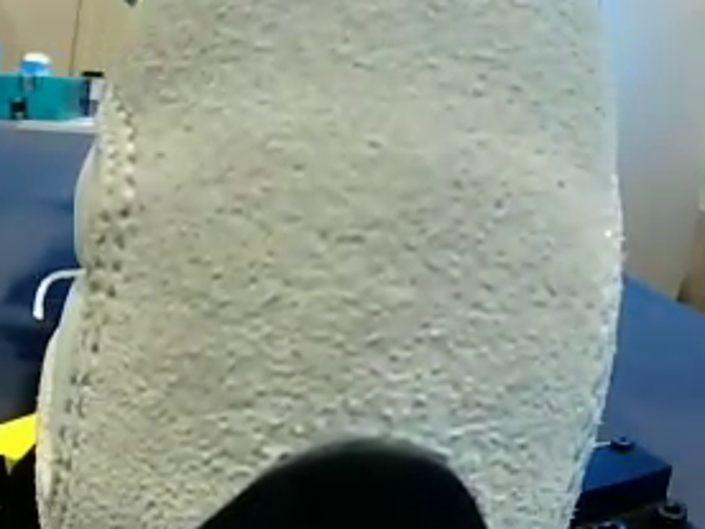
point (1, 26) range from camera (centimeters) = 197.6
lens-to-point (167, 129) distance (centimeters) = 5.1
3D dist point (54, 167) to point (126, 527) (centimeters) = 57.0
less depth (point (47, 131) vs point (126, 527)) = point (126, 527)
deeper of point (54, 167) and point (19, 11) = point (19, 11)
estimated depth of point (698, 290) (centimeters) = 256.2
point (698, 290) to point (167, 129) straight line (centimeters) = 318.8
